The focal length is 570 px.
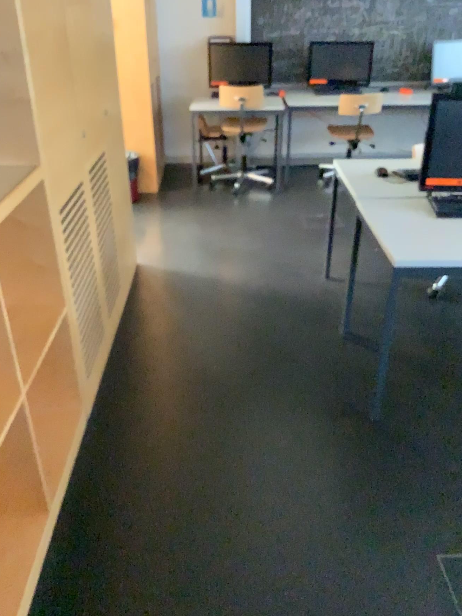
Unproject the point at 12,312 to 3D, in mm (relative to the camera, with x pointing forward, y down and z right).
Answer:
(1899, 17, -731)

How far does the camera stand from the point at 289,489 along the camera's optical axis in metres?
2.04

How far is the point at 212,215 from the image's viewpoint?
15.3 feet

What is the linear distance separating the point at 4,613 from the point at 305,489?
1.03 m

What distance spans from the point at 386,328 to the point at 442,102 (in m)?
0.94

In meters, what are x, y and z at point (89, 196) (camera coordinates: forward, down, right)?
(2.59, -0.51, -0.65)

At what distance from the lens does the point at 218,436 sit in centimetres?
229

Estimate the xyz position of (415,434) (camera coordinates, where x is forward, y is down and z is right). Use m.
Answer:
(2.29, 0.51, 0.74)

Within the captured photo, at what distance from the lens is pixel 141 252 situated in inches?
157

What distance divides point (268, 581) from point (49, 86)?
1.79 m

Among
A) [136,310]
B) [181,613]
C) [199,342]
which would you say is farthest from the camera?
[136,310]

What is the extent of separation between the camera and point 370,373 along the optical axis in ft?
8.83

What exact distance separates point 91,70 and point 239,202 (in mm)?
2468

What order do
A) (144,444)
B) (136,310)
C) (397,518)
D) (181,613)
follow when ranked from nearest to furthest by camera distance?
1. (181,613)
2. (397,518)
3. (144,444)
4. (136,310)

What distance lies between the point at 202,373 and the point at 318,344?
2.08 feet

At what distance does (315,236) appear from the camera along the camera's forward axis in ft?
14.0

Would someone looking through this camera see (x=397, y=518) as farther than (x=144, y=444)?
No

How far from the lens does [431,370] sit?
2.68 metres

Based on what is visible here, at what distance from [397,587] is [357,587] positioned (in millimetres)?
118

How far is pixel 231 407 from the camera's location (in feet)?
8.05

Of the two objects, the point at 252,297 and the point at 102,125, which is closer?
the point at 102,125

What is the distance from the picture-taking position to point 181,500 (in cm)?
199

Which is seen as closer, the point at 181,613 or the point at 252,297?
the point at 181,613
